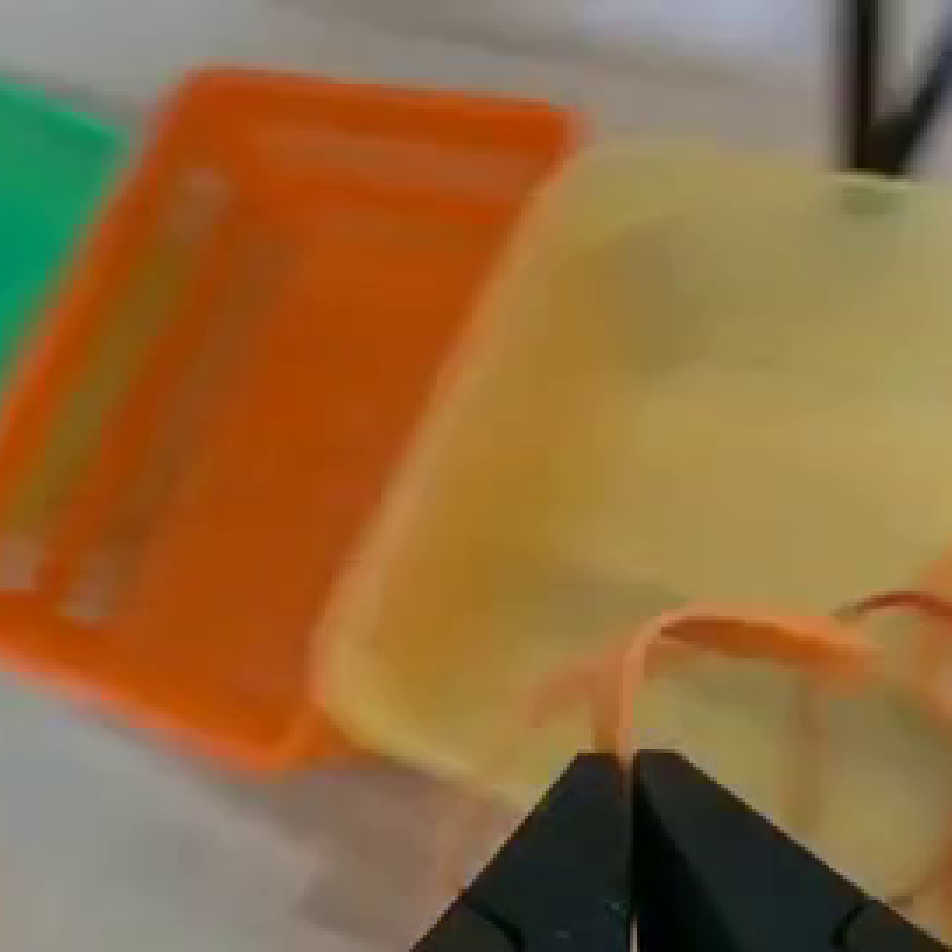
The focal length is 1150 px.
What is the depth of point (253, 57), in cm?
35.7
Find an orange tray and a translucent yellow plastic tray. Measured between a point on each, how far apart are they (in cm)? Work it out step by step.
Orange tray: pixel (204, 421), depth ≈ 30.5 cm
Translucent yellow plastic tray: pixel (817, 372), depth ≈ 26.5 cm
Gap across the image ≈ 15.4 cm
Depth gap = 30.5 - 26.5 = 4.0 cm
Total distance = √(gap across the image² + depth gap²) = √(15.4² + 4.0²) = 15.9 cm
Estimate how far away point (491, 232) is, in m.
0.28
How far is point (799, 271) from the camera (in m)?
0.28
